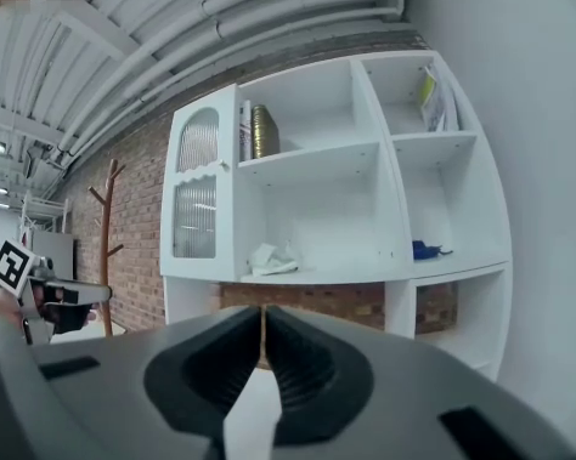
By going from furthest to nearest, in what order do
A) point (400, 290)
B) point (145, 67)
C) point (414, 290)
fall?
point (145, 67) > point (400, 290) > point (414, 290)

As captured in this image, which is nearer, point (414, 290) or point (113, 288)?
point (414, 290)

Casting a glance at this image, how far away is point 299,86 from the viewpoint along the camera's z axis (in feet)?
1.766

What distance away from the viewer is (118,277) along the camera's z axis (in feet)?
3.434

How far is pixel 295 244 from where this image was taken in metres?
0.670

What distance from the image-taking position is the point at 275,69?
0.854m

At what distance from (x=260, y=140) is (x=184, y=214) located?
33.6 cm

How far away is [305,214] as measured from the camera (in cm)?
67.0

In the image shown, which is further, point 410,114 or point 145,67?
point 145,67

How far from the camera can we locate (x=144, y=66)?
0.875 m

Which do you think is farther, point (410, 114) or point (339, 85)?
point (410, 114)

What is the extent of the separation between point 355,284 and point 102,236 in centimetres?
100.7

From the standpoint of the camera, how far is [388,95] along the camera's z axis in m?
0.566

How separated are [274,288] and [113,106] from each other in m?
1.893

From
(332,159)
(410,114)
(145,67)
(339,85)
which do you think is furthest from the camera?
(145,67)

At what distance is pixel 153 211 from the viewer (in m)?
0.977

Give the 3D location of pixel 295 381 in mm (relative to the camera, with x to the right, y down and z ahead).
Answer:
(6, 78, 81)

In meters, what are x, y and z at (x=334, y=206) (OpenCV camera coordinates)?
(0.167, -0.081, 0.648)

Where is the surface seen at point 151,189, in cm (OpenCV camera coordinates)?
(-91.2, -26.1, 100.5)

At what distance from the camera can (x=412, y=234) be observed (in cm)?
57.4

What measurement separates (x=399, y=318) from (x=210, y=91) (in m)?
1.501

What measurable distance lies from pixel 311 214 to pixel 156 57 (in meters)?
1.771

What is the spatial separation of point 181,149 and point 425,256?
2.714 ft
